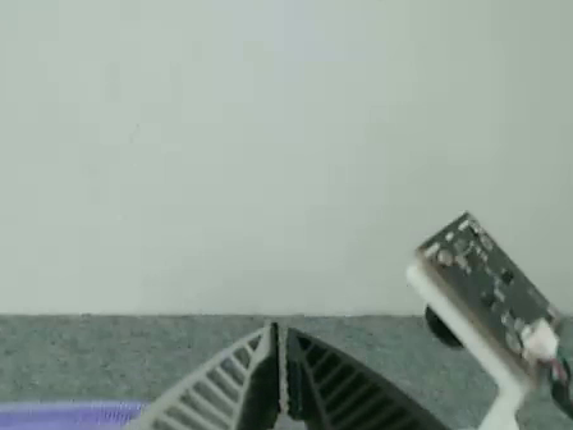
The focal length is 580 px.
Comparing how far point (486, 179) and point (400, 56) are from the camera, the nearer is point (400, 56).
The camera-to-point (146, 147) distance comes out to five hundred one millimetres.
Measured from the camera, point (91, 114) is four hundred seventy-seven millimetres away.
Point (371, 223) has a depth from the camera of six hundred one millimetres.
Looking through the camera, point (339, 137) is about five hundred forty-five millimetres away.
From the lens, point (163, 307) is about five hundred seventy-five millimetres away.
